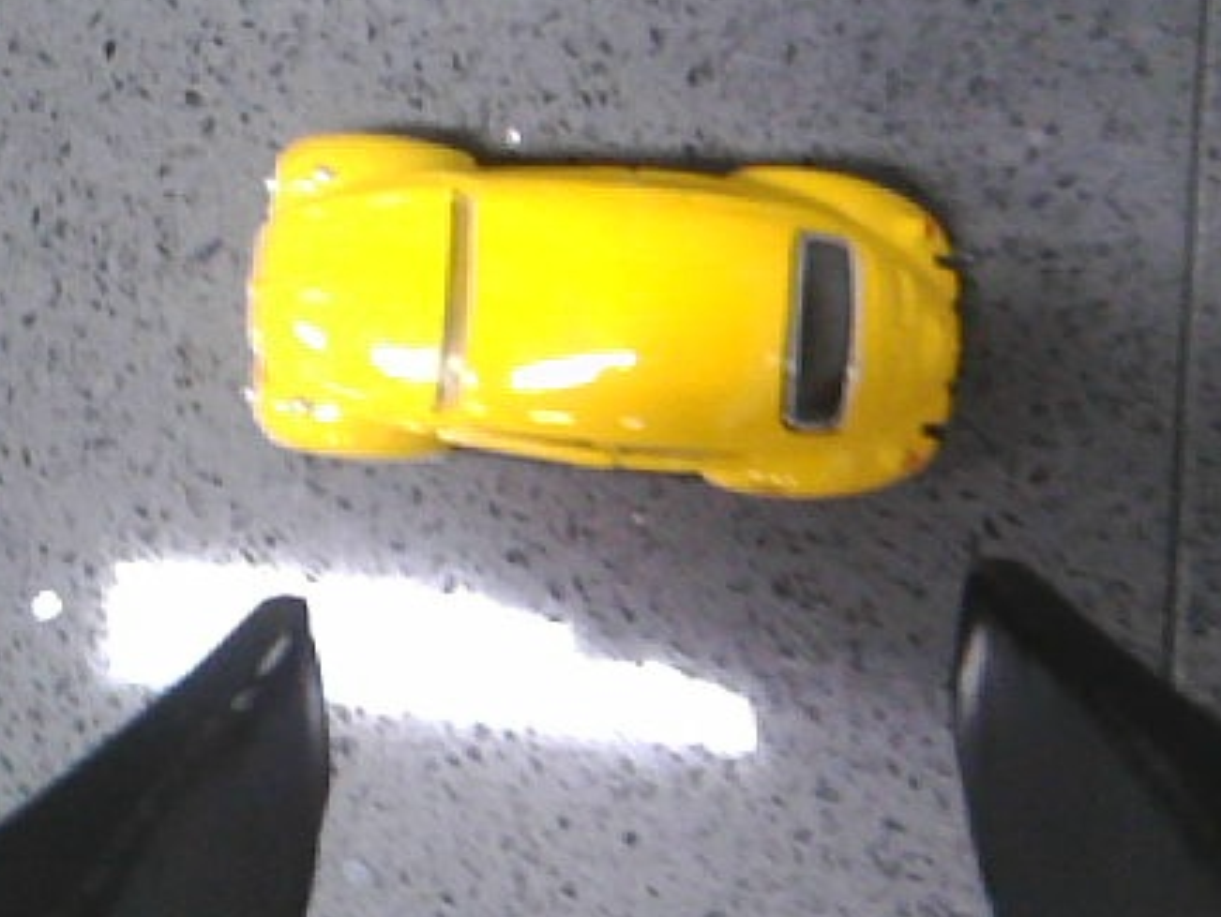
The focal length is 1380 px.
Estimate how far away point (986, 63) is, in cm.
21.5
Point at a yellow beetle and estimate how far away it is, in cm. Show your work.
Location: (744, 330)
Endpoints: (252, 283), (958, 347)
Apparent size = √((958 − 252)² + (347 − 283)²) = 709 px
Actual size ≈ 10.2 cm
Depth = focal length × actual size / apparent size = 1380 × 10.2 / 709 = 19.9 cm
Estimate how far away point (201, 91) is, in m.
0.229
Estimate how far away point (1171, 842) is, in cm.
7.4
